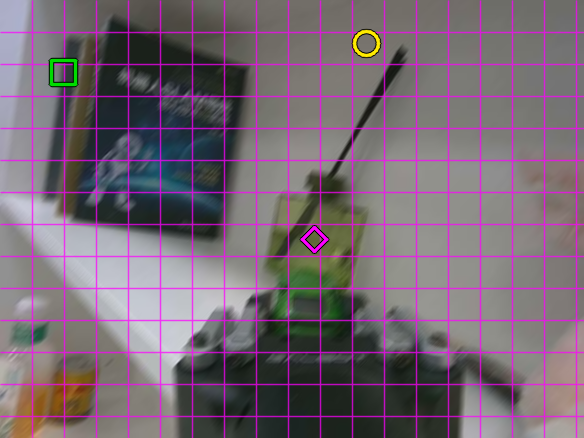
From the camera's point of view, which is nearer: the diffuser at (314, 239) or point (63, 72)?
the diffuser at (314, 239)
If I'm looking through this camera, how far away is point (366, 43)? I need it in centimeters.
roughly 36.7 centimetres
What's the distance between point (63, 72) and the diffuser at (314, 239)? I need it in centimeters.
roughly 45.0 centimetres
